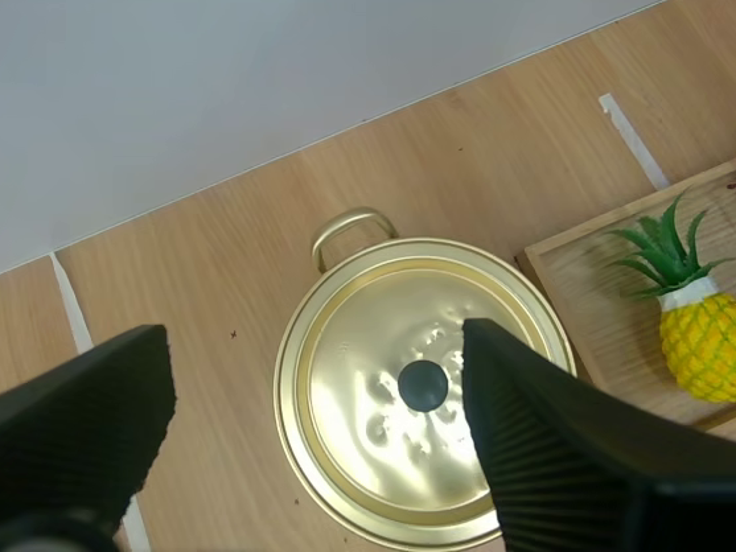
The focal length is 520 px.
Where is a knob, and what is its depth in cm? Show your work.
Pixel: (423, 384)
Endpoints: (423, 359), (423, 412)
Size in the image = 412 - 359 = 53 px
Real size ~ 2.8 cm
Depth = focal length * real size / size in the image = 520 * 2.8 / 53 = 27.5 cm
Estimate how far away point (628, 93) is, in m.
0.419
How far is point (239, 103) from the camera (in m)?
0.328
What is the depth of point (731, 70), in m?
0.421
